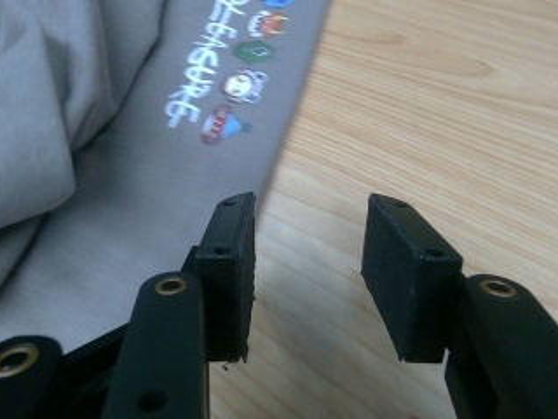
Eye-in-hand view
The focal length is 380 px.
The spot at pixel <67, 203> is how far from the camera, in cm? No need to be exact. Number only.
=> 13
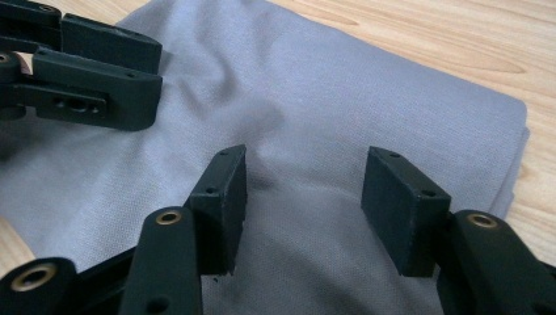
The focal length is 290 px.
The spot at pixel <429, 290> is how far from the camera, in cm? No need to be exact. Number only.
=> 8
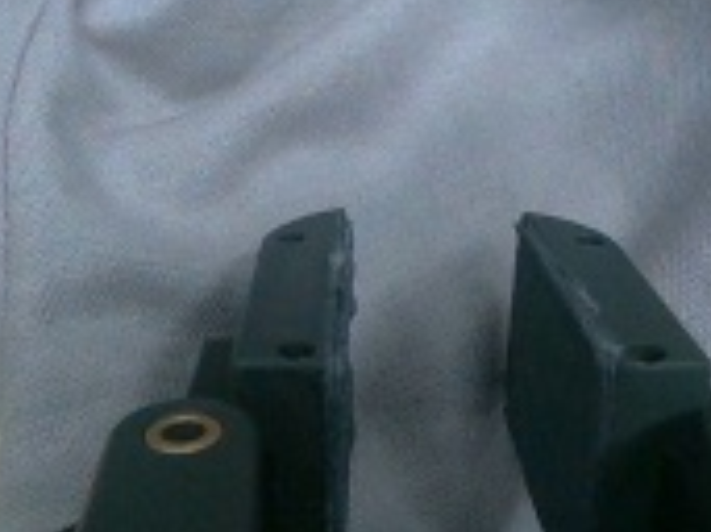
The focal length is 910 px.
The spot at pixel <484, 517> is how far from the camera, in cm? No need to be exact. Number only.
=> 9
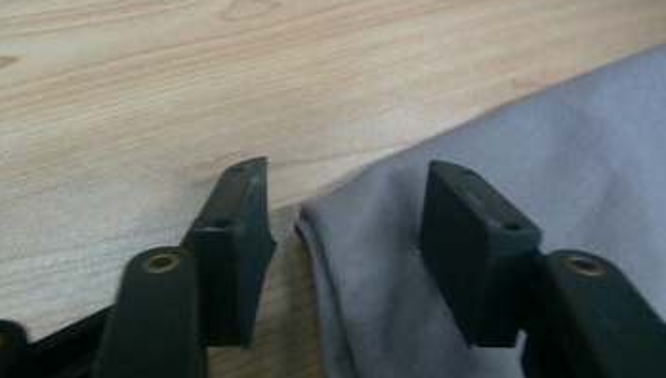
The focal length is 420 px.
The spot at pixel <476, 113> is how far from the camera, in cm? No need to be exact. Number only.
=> 14
